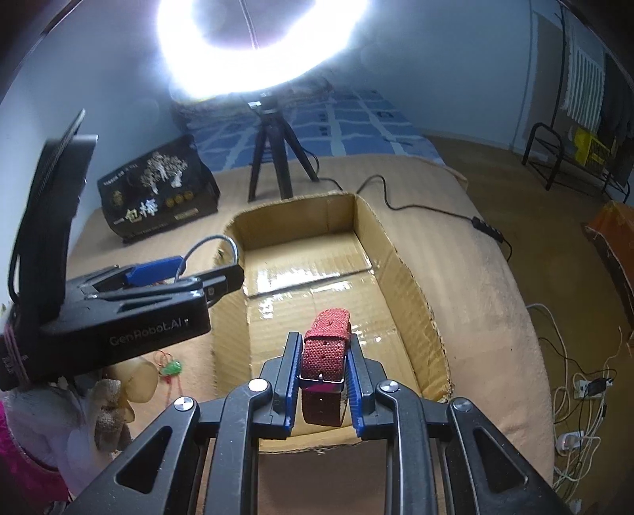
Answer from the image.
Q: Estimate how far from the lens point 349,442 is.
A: 131 mm
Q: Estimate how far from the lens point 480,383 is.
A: 194 mm
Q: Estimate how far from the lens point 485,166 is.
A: 1126 mm
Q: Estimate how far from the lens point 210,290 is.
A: 133 mm
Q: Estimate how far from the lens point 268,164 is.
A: 491 mm
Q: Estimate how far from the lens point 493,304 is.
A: 246 mm
